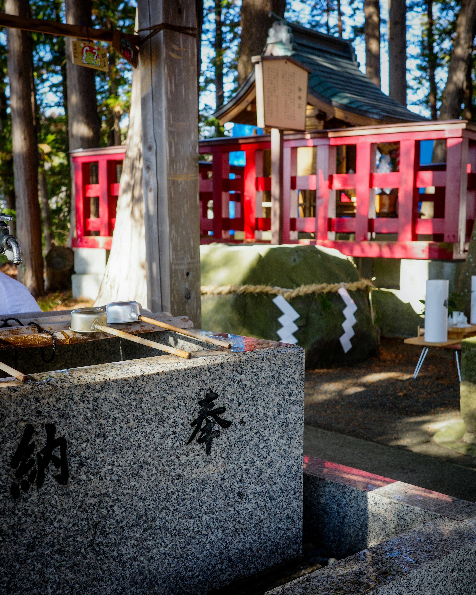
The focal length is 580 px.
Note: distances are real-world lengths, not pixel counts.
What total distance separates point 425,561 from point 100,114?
14.1 metres

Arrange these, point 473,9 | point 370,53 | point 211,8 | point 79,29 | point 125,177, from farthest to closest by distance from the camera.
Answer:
point 211,8 > point 370,53 > point 473,9 > point 125,177 > point 79,29

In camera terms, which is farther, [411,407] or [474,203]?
[474,203]

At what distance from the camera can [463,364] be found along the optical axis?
12.9ft

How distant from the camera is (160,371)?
5.87ft

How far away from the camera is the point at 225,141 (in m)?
7.94

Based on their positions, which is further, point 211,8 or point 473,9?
point 211,8

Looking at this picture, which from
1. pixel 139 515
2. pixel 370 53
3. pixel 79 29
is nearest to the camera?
pixel 139 515

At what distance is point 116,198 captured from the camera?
8.94 meters

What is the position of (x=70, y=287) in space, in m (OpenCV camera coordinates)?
(-3.05, -0.18, 10.55)

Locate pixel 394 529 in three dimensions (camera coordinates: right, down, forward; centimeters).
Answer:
(57, 84, 210)

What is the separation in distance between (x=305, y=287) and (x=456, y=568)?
4.40 m

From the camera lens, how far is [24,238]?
9555mm

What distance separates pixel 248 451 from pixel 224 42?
2023 centimetres

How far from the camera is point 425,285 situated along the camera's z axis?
19.9ft

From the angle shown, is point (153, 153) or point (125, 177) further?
point (125, 177)

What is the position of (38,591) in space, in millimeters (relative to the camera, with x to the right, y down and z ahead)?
(-559, 823, 1623)

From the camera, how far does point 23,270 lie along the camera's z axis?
10359 millimetres

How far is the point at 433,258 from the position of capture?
6867mm

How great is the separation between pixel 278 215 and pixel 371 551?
6092mm

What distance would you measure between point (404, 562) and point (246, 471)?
62 centimetres

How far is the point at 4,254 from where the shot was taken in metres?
2.58

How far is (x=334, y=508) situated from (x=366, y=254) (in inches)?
208
